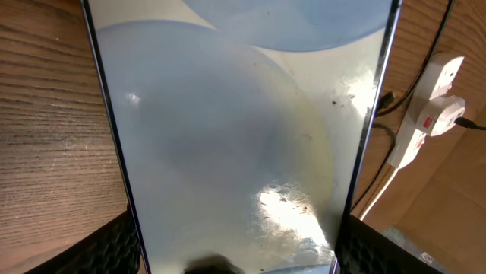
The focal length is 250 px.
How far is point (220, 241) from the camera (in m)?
0.088
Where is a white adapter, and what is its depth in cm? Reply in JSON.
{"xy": [434, 109], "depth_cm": 35.0}
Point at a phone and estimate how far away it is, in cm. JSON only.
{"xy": [241, 79], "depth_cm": 6.7}
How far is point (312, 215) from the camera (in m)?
0.083
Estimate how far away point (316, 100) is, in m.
0.069
